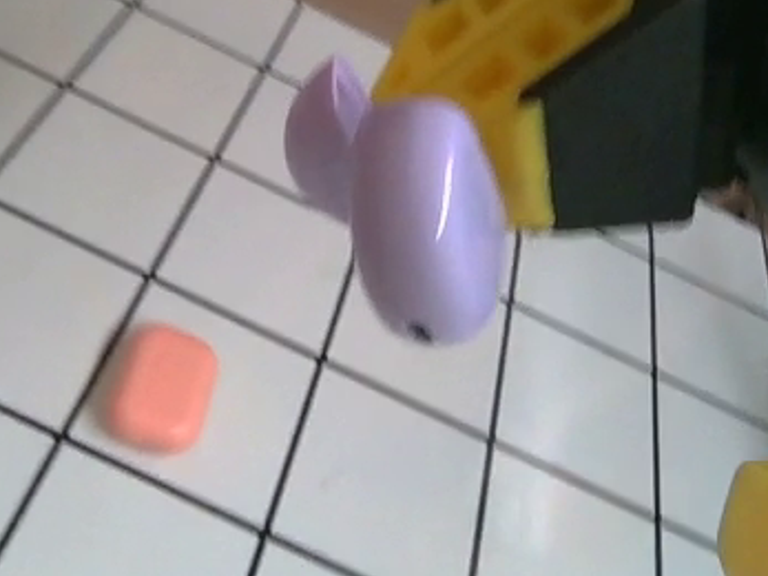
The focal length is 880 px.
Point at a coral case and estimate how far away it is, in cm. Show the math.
Pixel: (160, 386)
Endpoints: (134, 446), (181, 329)
Span in pixels = sqrt((181 - 134)^2 + (446 - 329)^2) = 126 px
Real span ≈ 5.8 cm
Distance = focal length * real span / span in pixels = 880 * 5.8 / 126 = 40.5 cm
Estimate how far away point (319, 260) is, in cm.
50.5
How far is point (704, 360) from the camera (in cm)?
56.0
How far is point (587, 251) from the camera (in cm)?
59.2
